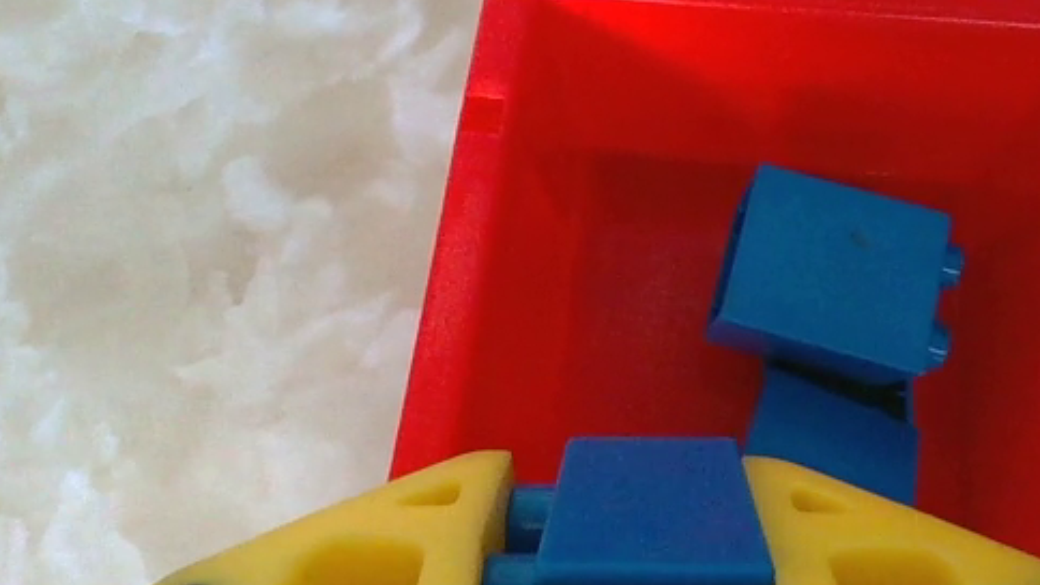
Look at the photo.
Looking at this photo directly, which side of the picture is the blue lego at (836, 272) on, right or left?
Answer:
Right
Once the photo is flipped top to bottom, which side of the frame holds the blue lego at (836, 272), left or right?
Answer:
Right
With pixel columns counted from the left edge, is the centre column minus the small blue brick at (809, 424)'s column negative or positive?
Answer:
Negative
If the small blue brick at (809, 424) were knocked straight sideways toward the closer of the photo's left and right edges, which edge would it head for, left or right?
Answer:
Right
